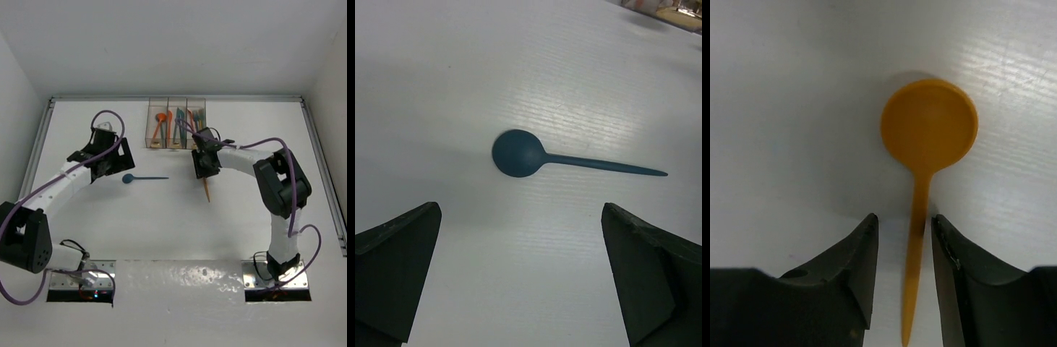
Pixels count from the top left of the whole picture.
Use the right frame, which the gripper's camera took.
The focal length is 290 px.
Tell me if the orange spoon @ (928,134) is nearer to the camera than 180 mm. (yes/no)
yes
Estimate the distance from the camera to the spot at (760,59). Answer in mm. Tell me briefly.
126 mm or so.
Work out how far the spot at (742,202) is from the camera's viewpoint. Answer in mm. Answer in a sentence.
That's 159 mm.
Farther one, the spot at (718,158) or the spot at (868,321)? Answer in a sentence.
The spot at (718,158) is more distant.
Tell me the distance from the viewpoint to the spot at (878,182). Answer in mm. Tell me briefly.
143 mm or so.
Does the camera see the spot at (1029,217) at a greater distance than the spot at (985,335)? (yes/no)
yes
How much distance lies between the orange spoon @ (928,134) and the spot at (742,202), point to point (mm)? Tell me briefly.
Straight line: 106 mm.
